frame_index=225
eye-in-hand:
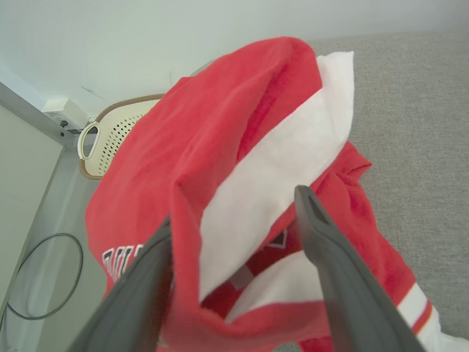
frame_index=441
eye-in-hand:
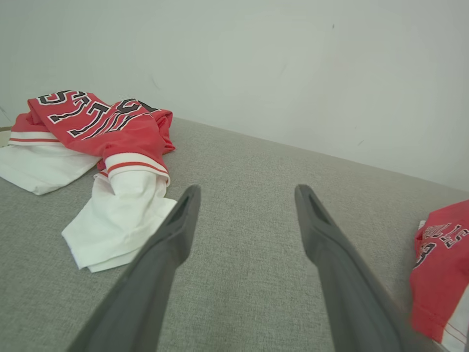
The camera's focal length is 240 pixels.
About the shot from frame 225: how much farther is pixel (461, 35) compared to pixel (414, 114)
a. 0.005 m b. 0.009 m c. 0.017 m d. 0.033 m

d

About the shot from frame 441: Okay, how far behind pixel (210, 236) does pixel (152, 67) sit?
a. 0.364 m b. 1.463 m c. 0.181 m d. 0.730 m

a

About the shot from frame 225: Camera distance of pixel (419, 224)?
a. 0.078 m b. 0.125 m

b

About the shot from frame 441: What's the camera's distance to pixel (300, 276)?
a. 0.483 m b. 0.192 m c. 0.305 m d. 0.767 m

b

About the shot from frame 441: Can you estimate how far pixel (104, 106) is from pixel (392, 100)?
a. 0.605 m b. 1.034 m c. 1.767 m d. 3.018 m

a

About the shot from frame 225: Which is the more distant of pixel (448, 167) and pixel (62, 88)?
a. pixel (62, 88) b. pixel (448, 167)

a

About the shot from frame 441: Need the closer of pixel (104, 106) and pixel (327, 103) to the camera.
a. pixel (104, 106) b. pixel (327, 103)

a

